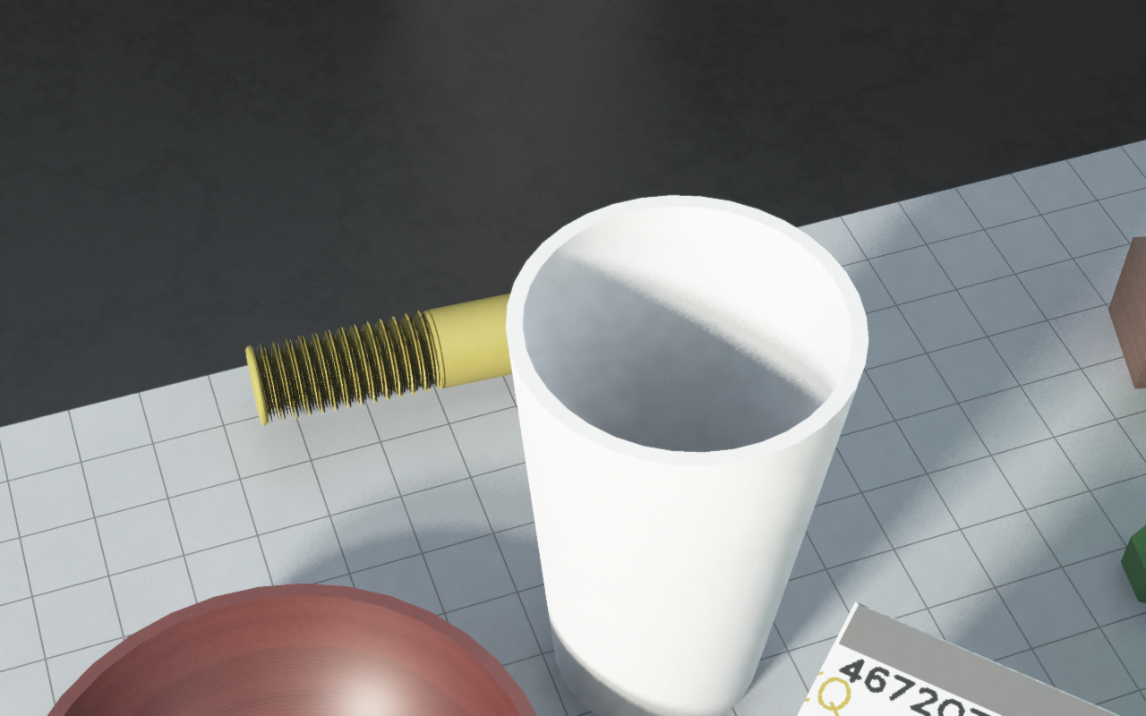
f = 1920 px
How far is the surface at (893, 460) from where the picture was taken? 46 cm.
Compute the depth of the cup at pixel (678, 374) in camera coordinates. 40 cm.
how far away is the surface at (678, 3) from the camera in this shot 186 cm.
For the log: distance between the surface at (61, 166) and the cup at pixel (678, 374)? 139 cm.
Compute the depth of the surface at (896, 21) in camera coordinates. 184 cm.
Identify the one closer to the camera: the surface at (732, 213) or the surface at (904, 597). The surface at (732, 213).
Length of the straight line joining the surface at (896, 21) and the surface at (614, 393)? 151 cm.
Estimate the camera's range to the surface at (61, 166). 169 cm.
